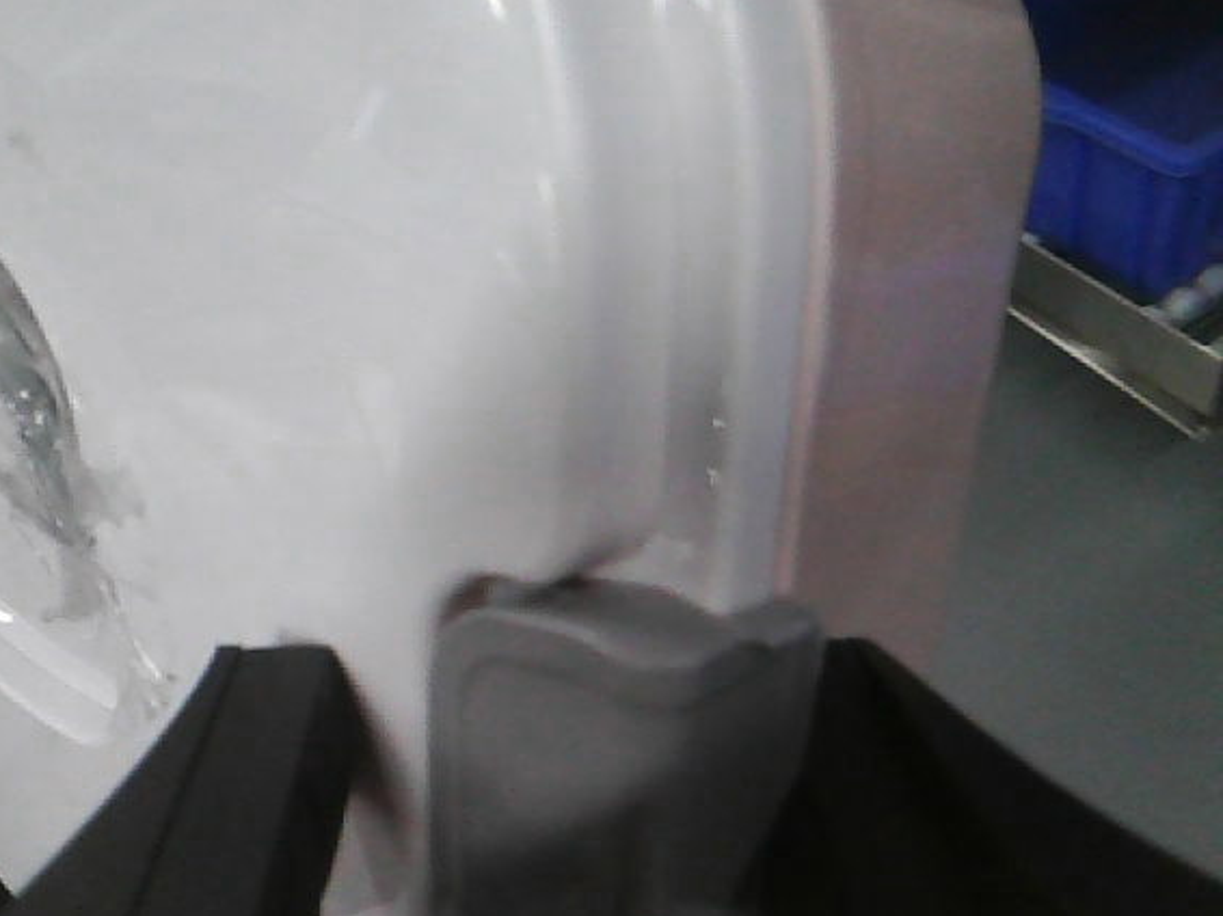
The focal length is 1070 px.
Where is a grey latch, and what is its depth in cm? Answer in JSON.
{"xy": [608, 787], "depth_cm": 8.5}
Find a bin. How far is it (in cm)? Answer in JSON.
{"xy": [273, 266], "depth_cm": 9.9}
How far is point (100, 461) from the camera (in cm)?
13.6
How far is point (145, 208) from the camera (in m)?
0.112
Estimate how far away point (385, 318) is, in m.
0.095
